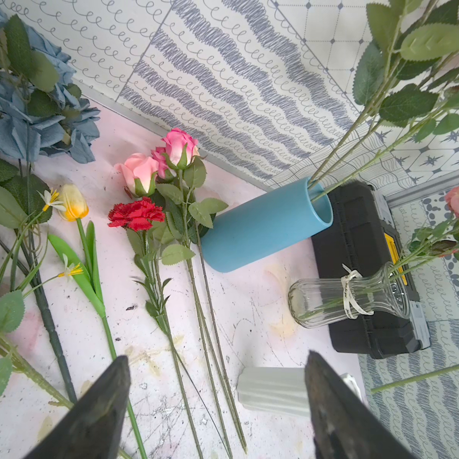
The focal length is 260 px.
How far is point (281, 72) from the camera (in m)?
0.426
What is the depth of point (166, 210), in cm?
40.3
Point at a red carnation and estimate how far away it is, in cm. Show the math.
Position in the image: (135, 215)
Edge pixels: (110, 222), (162, 209)
Span in pixels = sqrt((162 - 110)^2 + (222 - 209)^2) = 54 px
Real span: about 6.8 cm
Distance = focal length * real span / span in pixels = 260 * 6.8 / 54 = 32.7 cm
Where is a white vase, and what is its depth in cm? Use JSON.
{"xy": [270, 389], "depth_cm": 37.9}
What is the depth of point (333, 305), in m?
0.527
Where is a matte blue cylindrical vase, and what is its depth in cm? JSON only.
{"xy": [278, 218], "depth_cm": 35.6}
